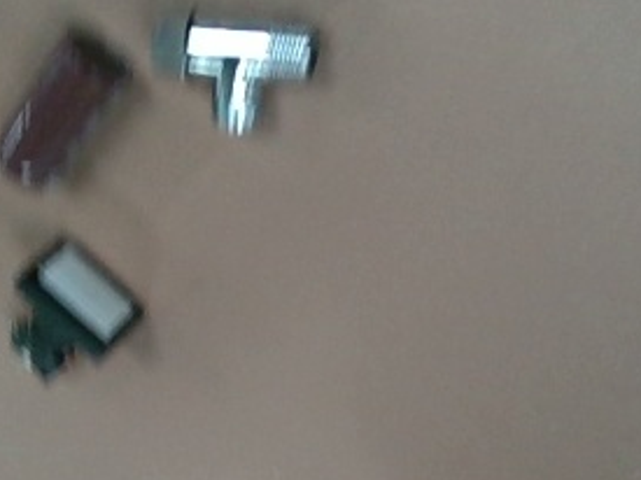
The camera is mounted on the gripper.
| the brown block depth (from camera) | 34 cm |
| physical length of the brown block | 6 cm |
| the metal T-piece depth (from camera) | 32 cm |
